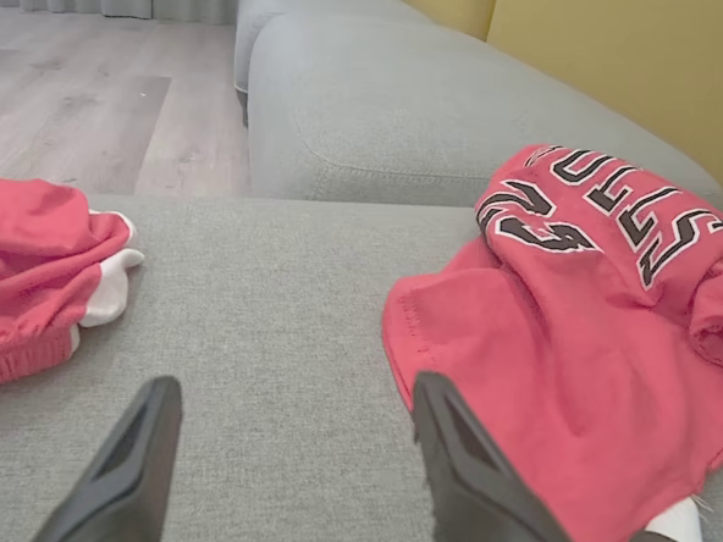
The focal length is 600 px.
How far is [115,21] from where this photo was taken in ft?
10.665

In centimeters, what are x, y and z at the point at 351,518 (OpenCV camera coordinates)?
(-0.3, 8.8, 20.5)

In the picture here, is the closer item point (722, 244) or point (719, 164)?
point (722, 244)

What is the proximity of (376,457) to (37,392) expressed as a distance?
0.468ft

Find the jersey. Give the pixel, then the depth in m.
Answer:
(586, 390), 0.261 m

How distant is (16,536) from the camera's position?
0.580 ft

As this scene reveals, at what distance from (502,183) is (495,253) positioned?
6.3cm

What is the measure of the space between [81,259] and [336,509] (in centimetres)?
17.5

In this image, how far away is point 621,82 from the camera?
1.119 metres

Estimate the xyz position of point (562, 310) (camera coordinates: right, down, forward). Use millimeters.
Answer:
(92, 19, 288)

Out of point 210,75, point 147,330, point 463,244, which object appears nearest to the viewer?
point 147,330

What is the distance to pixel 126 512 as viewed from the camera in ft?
0.231

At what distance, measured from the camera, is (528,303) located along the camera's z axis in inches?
12.58

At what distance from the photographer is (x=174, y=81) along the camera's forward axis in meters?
2.270

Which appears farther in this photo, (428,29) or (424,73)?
(428,29)

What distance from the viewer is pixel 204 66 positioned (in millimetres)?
2517

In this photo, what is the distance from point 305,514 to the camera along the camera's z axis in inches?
8.03

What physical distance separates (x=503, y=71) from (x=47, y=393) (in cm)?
103.2
